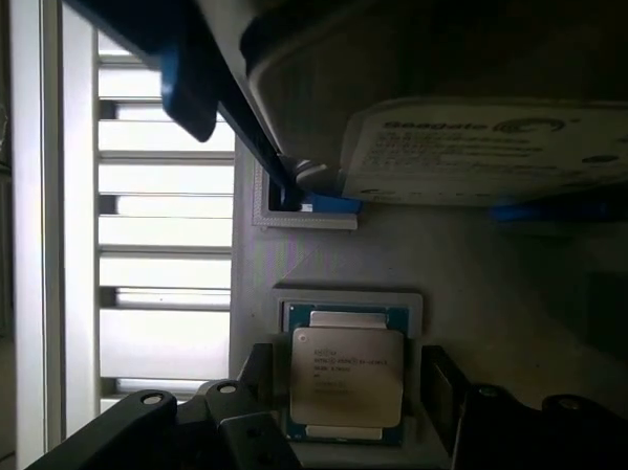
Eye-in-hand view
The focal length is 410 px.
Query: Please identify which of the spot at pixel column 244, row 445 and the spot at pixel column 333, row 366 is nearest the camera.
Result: The spot at pixel column 244, row 445.
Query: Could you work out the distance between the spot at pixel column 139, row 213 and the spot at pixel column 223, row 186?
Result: 38 millimetres.
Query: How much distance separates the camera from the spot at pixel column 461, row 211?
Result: 164 millimetres.
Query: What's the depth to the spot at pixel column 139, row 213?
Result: 176 millimetres.
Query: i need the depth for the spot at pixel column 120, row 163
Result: 176 millimetres.
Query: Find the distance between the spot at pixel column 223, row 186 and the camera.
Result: 174 millimetres.
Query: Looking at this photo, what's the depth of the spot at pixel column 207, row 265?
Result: 175 millimetres.
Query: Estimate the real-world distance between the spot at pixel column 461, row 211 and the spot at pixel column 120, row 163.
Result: 144 millimetres.
